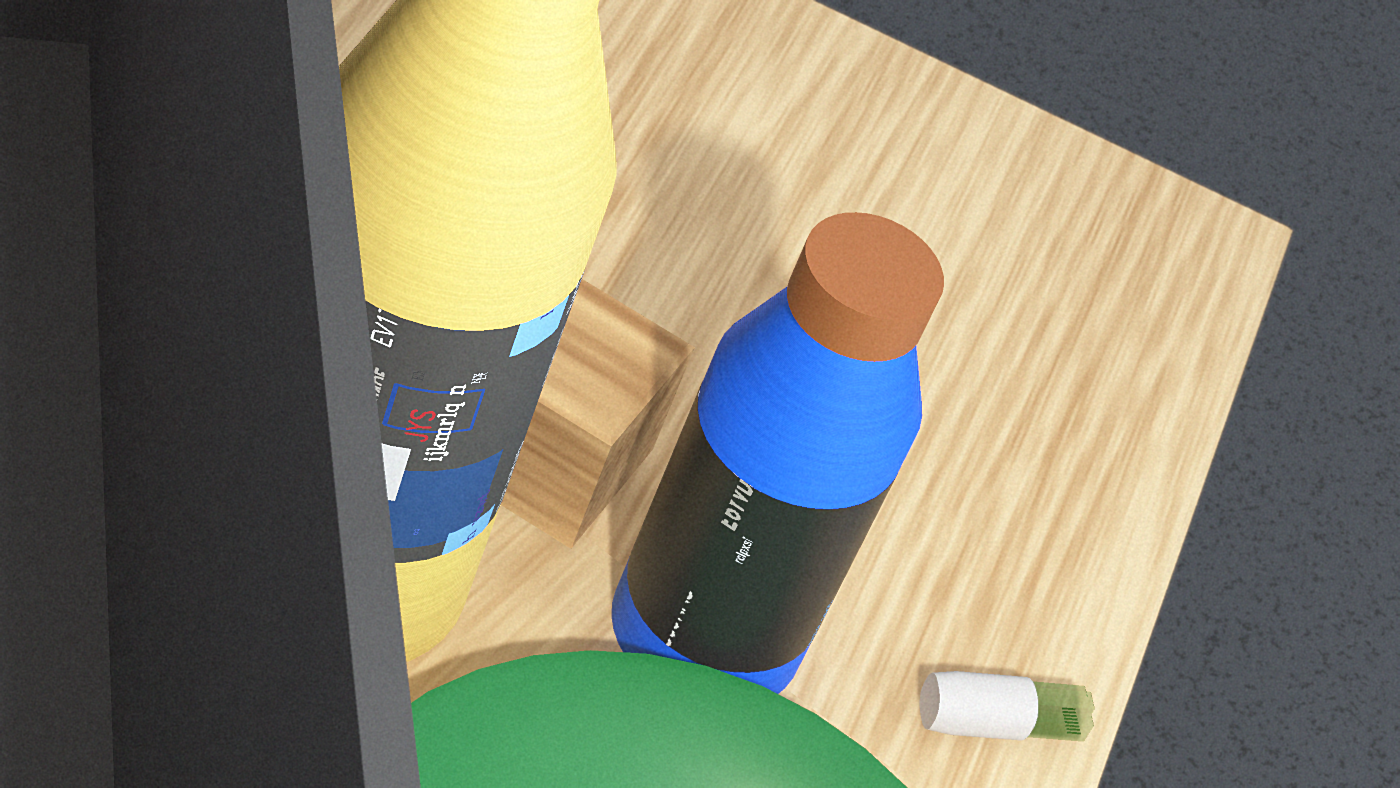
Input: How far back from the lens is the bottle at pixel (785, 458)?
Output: approximately 60.6 cm
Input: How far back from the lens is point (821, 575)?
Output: approximately 63.7 cm
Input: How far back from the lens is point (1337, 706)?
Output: approximately 178.6 cm
